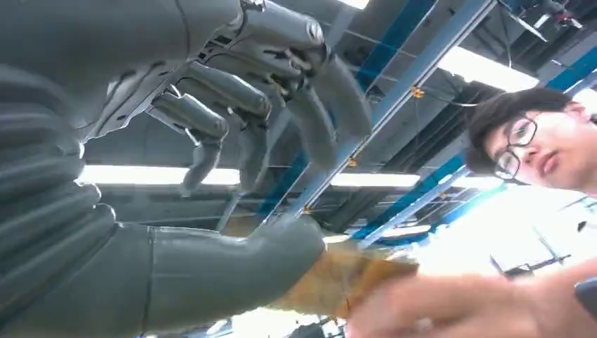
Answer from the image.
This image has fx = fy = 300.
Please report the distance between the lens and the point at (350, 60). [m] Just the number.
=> 2.409
